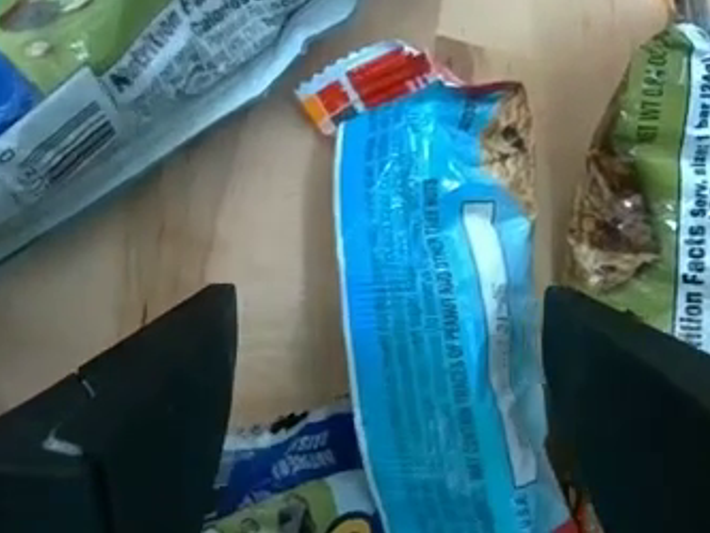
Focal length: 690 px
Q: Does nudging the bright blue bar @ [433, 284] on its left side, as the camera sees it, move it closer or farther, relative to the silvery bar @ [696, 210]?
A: Closer
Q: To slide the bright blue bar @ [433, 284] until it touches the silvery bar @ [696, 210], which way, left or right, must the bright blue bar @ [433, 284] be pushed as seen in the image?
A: Right
